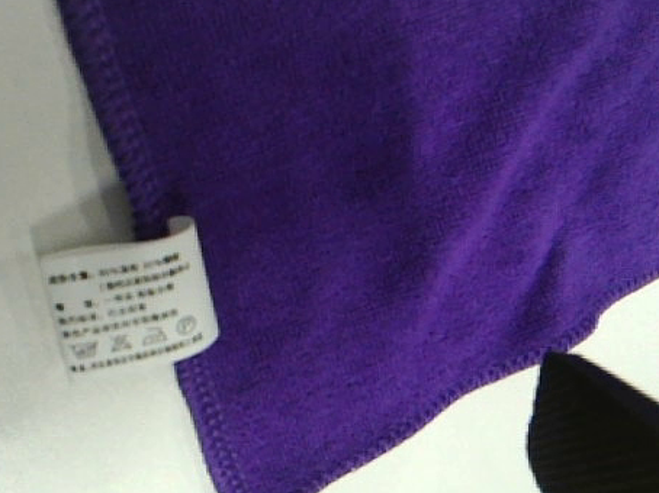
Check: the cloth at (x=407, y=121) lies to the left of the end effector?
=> no
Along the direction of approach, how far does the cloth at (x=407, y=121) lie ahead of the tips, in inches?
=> 1.7 in
